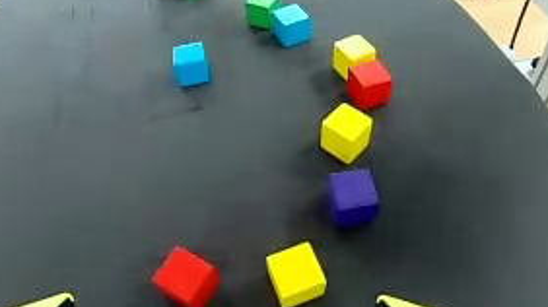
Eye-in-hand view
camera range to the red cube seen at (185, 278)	25 cm.
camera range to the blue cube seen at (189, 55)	39 cm.
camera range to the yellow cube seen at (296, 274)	25 cm.
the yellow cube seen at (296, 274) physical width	3 cm.
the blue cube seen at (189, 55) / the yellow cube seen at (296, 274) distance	24 cm.
